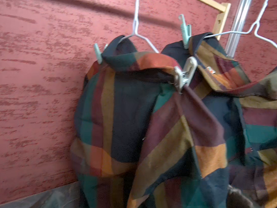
> Am I, at my fingertips, closer than 20cm to the whitish clothespin located at (185, 74)? Return a boolean.
True
